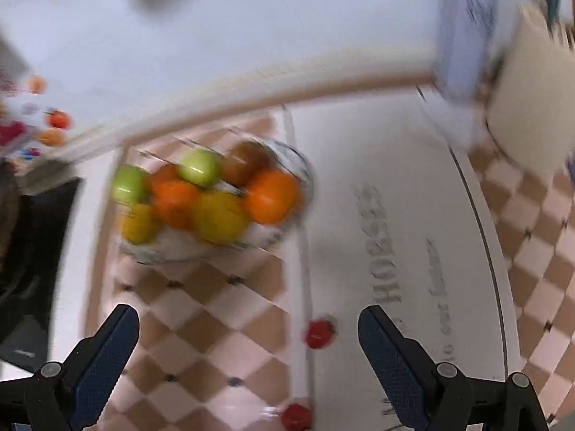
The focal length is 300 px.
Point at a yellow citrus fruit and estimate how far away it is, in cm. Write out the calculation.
Position in the image: (221, 217)
Endpoints: (194, 209), (247, 226)
Apparent span = √((247 - 194)² + (226 - 209)²) = 56 px
Real span ≈ 6.5 cm
Depth = focal length × real span / apparent span = 300 × 6.5 / 56 = 34.8 cm
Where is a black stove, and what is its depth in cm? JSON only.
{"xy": [14, 319], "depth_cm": 45.9}
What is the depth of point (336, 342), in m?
0.289
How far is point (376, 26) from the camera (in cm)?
34.5
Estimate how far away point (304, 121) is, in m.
0.428
